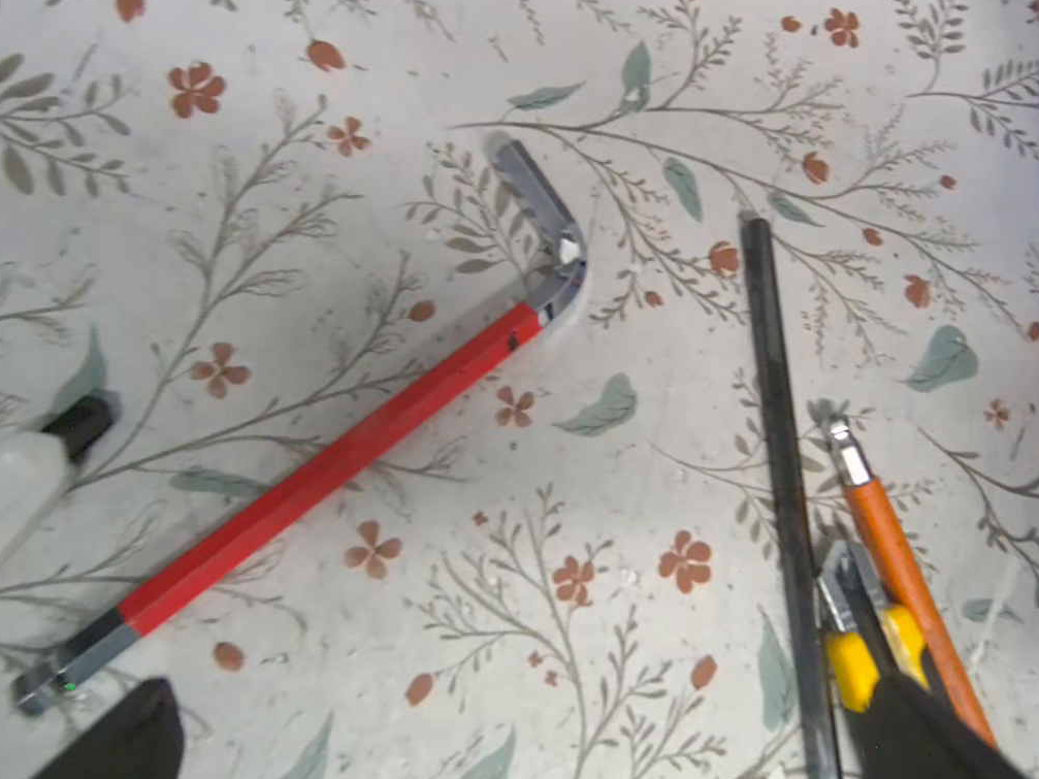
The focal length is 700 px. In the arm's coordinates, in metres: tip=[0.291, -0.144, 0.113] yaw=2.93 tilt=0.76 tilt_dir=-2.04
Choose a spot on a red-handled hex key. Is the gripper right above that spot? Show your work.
Red-handled hex key: at (434, 389)
Where the gripper would land: (427, 623)
Offset right in the image ≈ -0.001 m
Offset up in the image ≈ 0.058 m
Image right, in the arm's axes = (cos(yaw), sin(yaw)) = (cos(2.93), sin(2.93)) = (-0.978, 0.210)
Image up, in the arm's axes = (-sin(yaw), cos(yaw)) = (-0.210, -0.978)
Move = offset right × image right + offset up × image up = -0.001 × (-0.978, 0.210) + 0.058 × (-0.210, -0.978) = (-0.011, -0.057) m
Goal = tip + move = (0.291, -0.144) + (-0.011, -0.057) = (0.280, -0.201) m
Distance to move = √((-0.011)² + (-0.057)²) = 0.058 m
Lined up (within 0.02 m)? 0.058 ≥ 0.02, so no
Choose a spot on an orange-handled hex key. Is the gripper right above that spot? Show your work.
Orange-handled hex key: at (868, 496)
Where the gripper would land: (427, 623)
Offset right in the image ≈ 0.137 m
Offset up in the image ≈ 0.032 m
Image right, in the arm's axes = (cos(yaw), sin(yaw)) = (cos(2.93), sin(2.93)) = (-0.978, 0.210)
Image up, in the arm's axes = (-sin(yaw), cos(yaw)) = (-0.210, -0.978)
Move = offset right × image right + offset up × image up = 0.137 × (-0.978, 0.210) + 0.032 × (-0.210, -0.978) = (-0.141, -0.003) m
Goal = tip + move = (0.291, -0.144) + (-0.141, -0.003) = (0.150, -0.147) m
Distance to move = √((-0.141)² + (-0.003)²) = 0.141 m
Lined up (within 0.02 m)? 0.141 ≥ 0.02, so no
